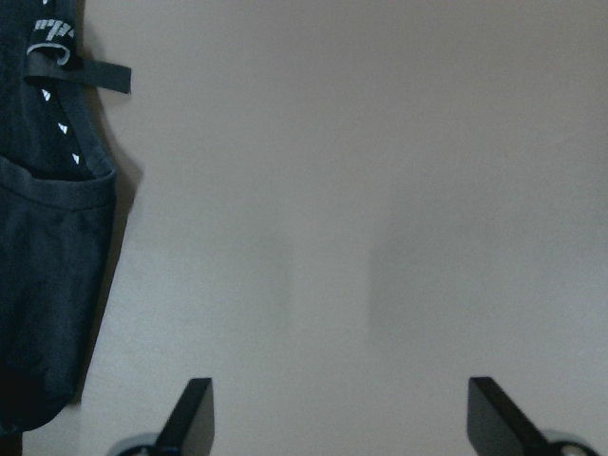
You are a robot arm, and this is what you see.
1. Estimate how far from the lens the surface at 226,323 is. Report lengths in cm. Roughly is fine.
Its depth is about 24 centimeters.
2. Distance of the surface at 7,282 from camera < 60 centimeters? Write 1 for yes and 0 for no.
1
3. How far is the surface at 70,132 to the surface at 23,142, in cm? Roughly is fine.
Somewhere around 3 centimeters.
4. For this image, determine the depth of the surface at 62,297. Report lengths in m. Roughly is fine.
The surface at 62,297 sits about 0.24 meters away.
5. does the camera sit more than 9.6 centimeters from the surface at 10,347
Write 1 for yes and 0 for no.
1
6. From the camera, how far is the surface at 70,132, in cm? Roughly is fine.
I'd say 25 centimeters.
